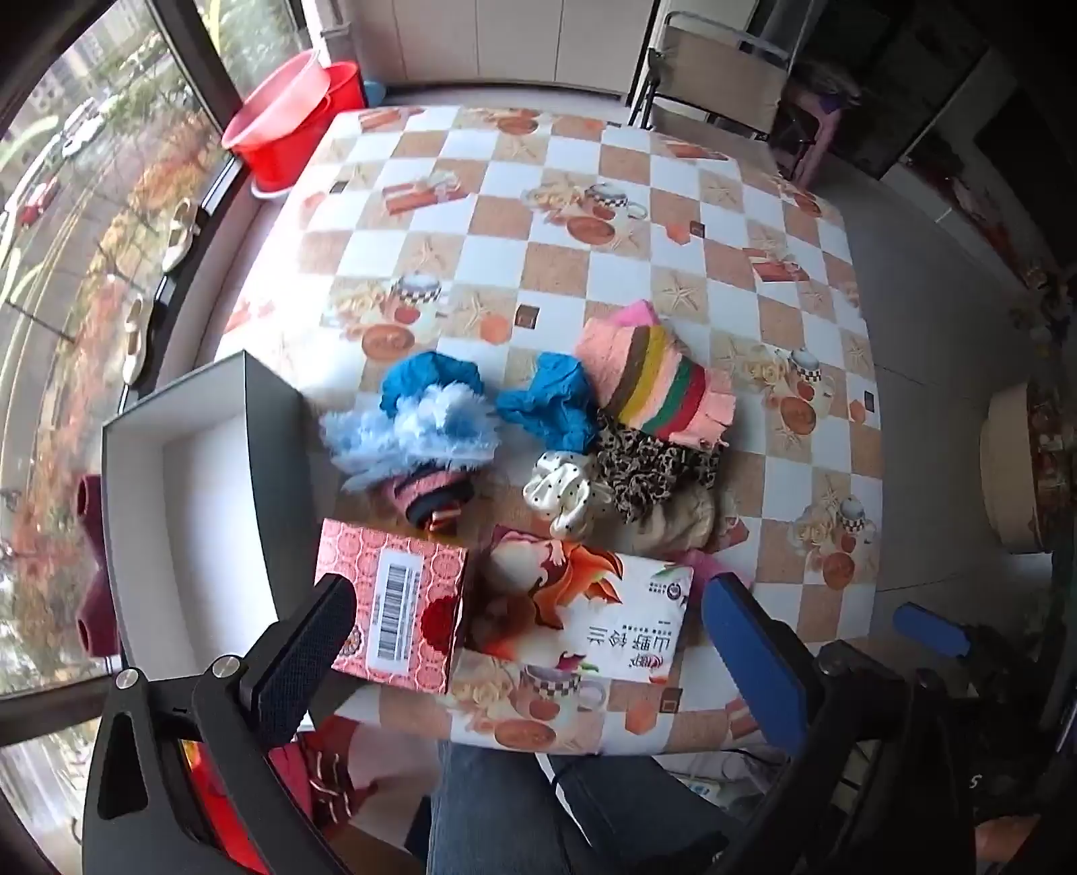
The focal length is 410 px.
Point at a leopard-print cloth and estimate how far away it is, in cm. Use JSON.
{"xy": [641, 466], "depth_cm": 27.1}
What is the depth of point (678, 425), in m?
0.274
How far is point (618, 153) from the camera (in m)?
0.379
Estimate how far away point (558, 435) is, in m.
0.277
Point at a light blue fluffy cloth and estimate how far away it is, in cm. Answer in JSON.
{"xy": [446, 427], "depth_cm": 25.2}
